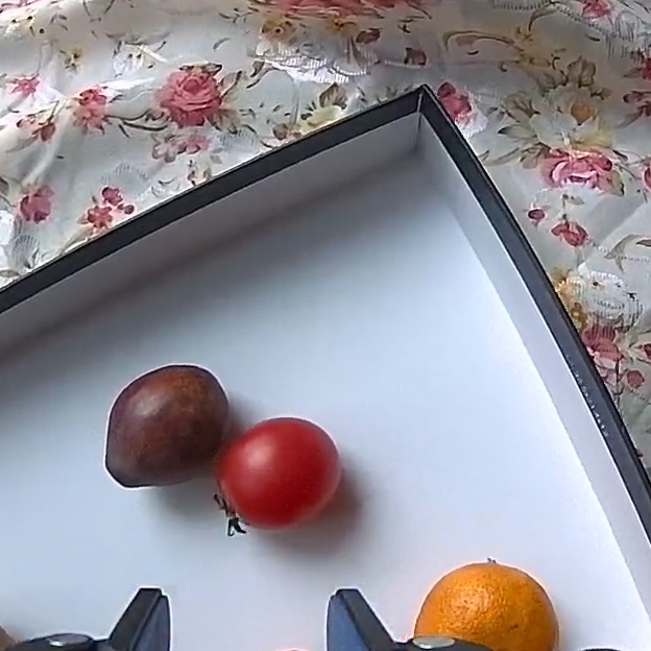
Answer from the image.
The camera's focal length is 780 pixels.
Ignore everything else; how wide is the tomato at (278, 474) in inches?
1.4in

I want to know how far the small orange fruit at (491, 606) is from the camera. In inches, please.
8.0in

